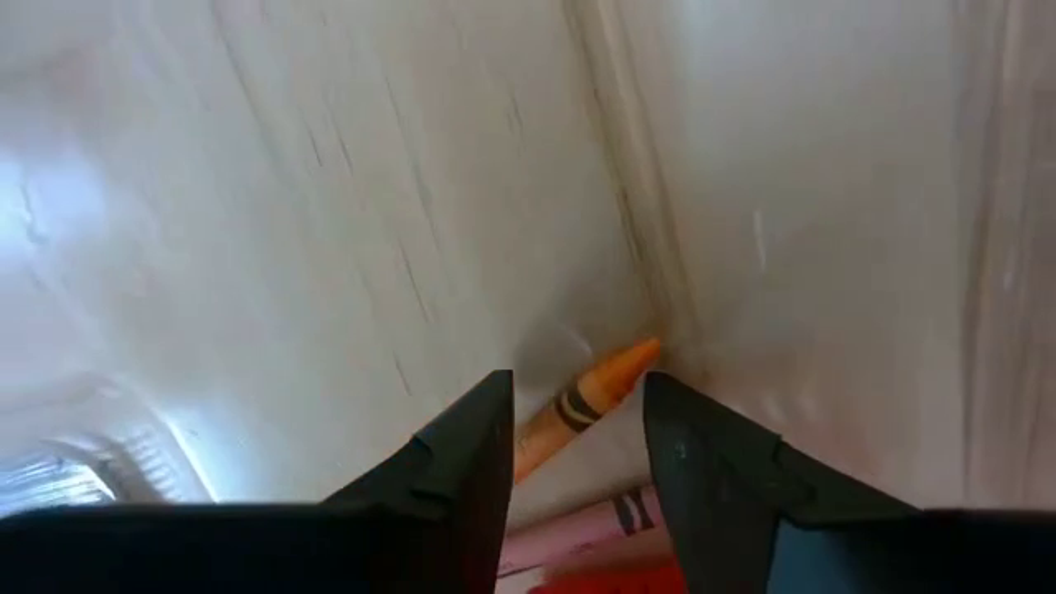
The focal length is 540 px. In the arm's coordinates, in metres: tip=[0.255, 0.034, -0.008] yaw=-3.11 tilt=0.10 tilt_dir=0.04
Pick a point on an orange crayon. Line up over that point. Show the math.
Orange crayon: pixel (589, 400)
Spot straight below the gripper: (582, 395)
Offset right in the image ≈ 0.002 m
Offset up in the image ≈ 0.000 m
Image right, in the arm's axes = (cos(yaw), sin(yaw)) = (cos(-3.11), sin(-3.11)) = (-1.000, -0.032)
Image up, in the arm's axes = (-sin(yaw), cos(yaw)) = (0.032, -1.000)
Move = offset right × image right + offset up × image up = 0.002 × (-1.000, -0.032) + 0.000 × (0.032, -1.000) = (-0.002, 0.000) m
Goal = tip + move = (0.255, 0.034) + (-0.002, 0.000) = (0.253, 0.034) m
Distance to move = √((-0.002)² + 0.000²) = 0.002 m
Already lined up (within 0.02 m)? 0.002 < 0.02, so yes
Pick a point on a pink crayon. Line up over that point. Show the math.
Pink crayon: pixel (581, 532)
Spot straight below the gripper: (582, 395)
Offset right in the image ≈ 0.001 m
Offset up in the image ≈ -0.037 m
Image right, in the arm's axes = (cos(yaw), sin(yaw)) = (cos(-3.11), sin(-3.11)) = (-1.000, -0.032)
Image up, in the arm's axes = (-sin(yaw), cos(yaw)) = (0.032, -1.000)
Move = offset right × image right + offset up × image up = 0.001 × (-1.000, -0.032) + (-0.037) × (0.032, -1.000) = (-0.002, 0.037) m
Goal = tip + move = (0.255, 0.034) + (-0.002, 0.037) = (0.253, 0.071) m
Distance to move = √((-0.002)² + 0.037²) = 0.037 m
Already lined up (within 0.02 m)? 0.037 ≥ 0.02, so no
